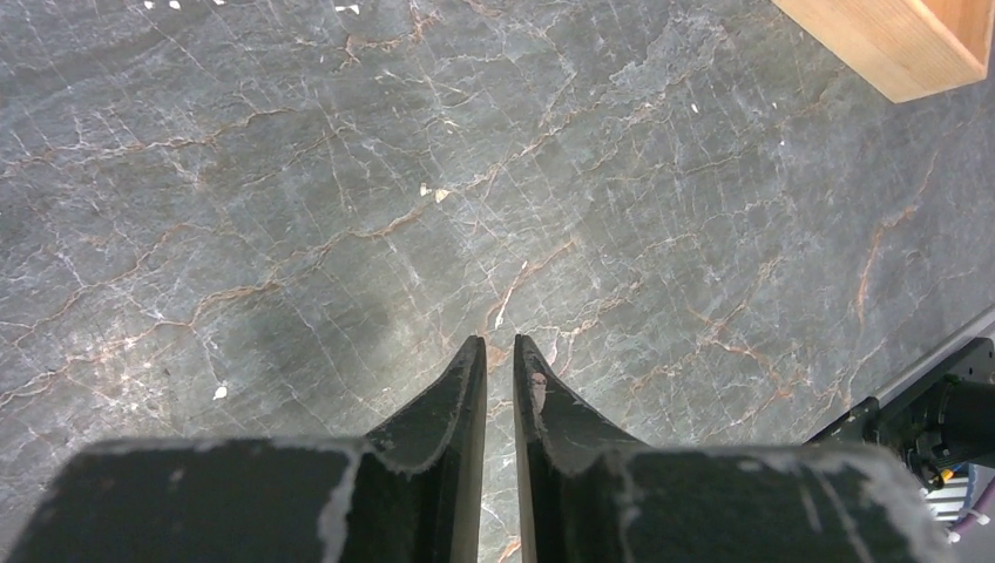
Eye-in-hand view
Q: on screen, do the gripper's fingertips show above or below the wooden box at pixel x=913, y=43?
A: Below
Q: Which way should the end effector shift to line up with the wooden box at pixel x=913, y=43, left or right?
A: Right
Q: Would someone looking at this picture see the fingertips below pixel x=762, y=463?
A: No
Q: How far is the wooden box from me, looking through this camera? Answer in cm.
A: 32.5 cm
